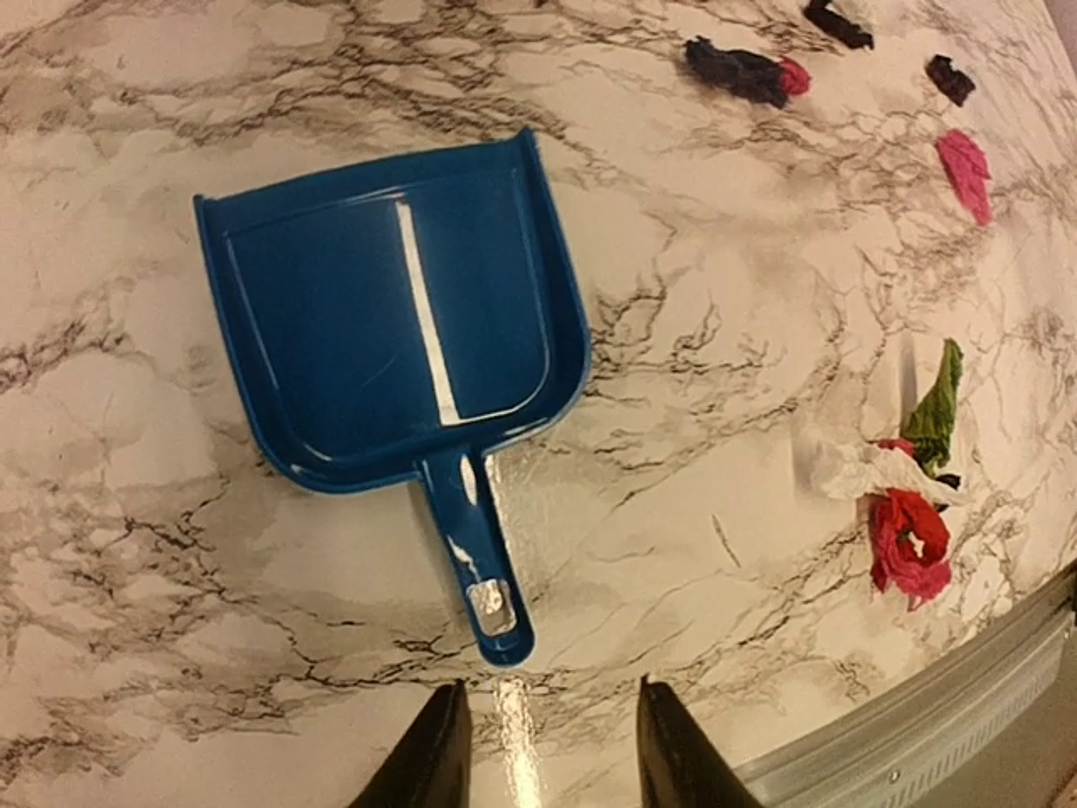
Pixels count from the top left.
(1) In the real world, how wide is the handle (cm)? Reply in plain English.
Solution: I'd say 2.0 centimeters.
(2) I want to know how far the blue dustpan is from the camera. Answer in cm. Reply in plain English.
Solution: 18.8 centimeters from the camera.
